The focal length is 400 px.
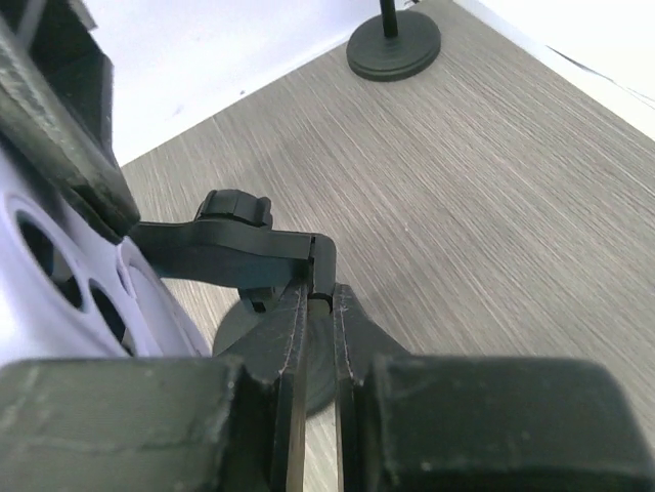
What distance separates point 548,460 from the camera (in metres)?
0.03

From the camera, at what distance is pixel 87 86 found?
11.2 centimetres

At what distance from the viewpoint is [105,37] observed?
454mm

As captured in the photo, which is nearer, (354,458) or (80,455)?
(80,455)

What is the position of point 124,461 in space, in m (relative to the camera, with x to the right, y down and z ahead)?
(-0.015, 0.016, 0.029)

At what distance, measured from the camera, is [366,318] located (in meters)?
0.10

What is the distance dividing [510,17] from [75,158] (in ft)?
1.83

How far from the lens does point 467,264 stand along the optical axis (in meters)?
0.34

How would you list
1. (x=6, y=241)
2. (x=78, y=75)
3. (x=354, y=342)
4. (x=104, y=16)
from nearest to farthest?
(x=6, y=241), (x=354, y=342), (x=78, y=75), (x=104, y=16)

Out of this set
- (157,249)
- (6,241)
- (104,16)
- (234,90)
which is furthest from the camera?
(234,90)

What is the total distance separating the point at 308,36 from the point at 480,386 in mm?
619

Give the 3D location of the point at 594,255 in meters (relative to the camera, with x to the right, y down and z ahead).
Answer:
(0.212, 0.008, 0.317)

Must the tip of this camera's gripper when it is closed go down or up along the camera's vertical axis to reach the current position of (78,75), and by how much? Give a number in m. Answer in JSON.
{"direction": "up", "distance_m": 0.067}

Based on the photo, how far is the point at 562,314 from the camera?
11.89 inches

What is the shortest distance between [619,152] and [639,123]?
40 mm

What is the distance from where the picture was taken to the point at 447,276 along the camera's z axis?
0.34 m

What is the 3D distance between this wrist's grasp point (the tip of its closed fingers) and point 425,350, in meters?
0.19

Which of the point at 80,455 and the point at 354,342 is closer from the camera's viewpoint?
the point at 80,455

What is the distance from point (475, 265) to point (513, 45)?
0.28 metres

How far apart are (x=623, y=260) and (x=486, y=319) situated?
0.380 ft

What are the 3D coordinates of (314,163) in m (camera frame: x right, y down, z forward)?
(-0.015, -0.088, 0.430)

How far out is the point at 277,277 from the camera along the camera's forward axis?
0.14 meters

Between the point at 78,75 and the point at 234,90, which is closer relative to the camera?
the point at 78,75

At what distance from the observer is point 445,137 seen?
406 mm

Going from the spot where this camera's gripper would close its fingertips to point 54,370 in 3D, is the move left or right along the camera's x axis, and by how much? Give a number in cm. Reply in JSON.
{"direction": "left", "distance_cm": 2.0}

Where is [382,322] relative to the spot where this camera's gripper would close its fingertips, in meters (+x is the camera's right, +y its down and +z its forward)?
(0.047, 0.045, 0.183)

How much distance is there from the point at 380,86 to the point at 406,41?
6.3 cm
